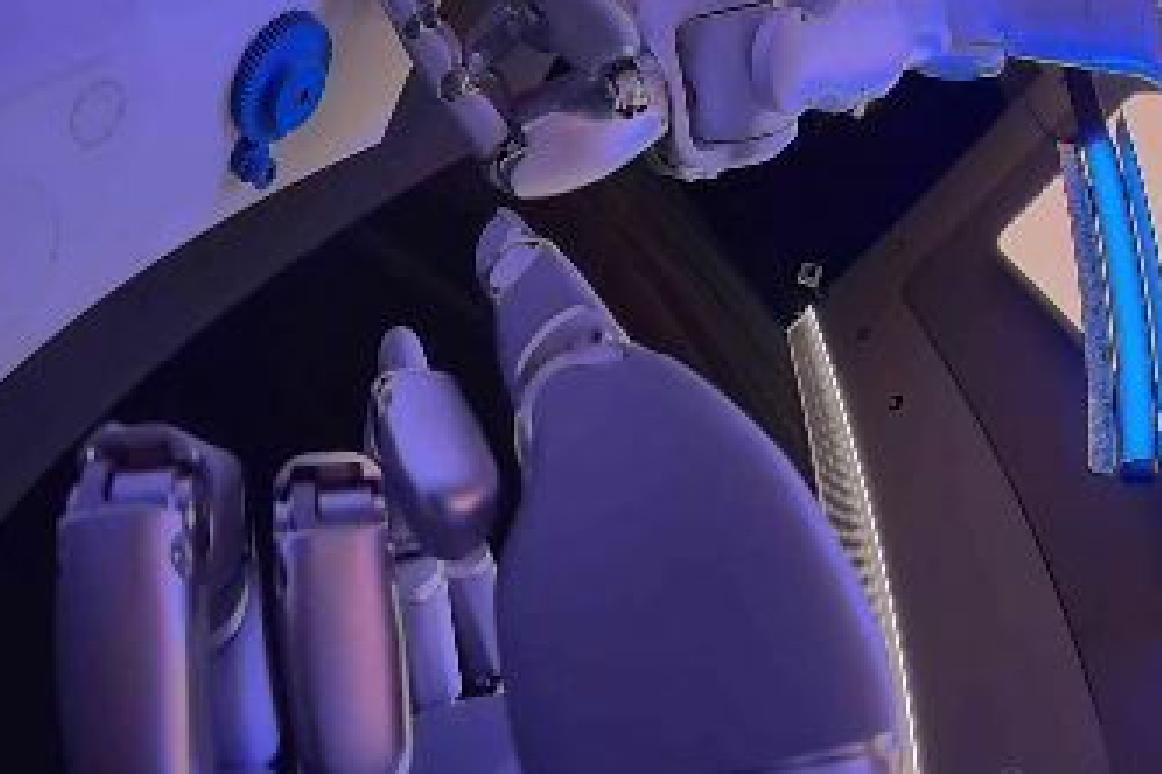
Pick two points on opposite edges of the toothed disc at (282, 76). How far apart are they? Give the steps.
Actual span ≈ 5.7 cm
Edges: (251, 139), (311, 20)
Apparent span = √((311 - 251)² + (139 - 20)²) = 133 px
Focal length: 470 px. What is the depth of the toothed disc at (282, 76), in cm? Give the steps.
Distance from the camera = focal length × actual span / apparent span = 470 × 5.7 / 133 = 20.1 cm
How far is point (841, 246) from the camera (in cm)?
247.7
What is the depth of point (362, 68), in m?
0.28
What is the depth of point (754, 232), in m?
2.58
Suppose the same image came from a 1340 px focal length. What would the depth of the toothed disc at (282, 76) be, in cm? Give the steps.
Distance from the camera = focal length × actual span / apparent span = 1340 × 5.7 / 133 = 57.4 cm
